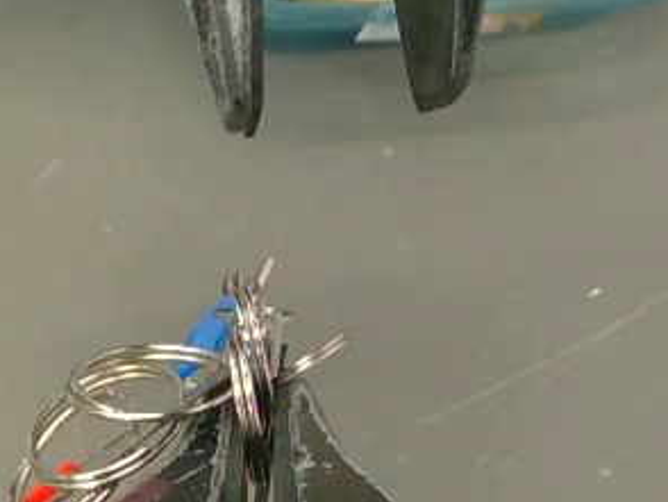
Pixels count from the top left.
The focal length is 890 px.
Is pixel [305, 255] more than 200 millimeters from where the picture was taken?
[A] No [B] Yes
B

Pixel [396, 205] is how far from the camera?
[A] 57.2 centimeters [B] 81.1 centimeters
A

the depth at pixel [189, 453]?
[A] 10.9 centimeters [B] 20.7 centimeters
A

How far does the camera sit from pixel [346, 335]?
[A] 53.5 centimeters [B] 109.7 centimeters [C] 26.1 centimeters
A

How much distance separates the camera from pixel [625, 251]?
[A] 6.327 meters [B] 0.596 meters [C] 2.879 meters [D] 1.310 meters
B

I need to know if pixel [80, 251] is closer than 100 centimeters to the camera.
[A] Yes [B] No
A

